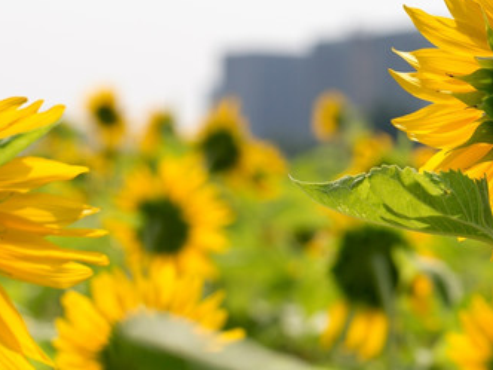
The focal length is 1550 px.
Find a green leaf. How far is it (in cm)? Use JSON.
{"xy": [413, 201], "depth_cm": 80.1}
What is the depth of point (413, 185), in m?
0.800
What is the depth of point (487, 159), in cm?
91.1
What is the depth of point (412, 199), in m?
0.800
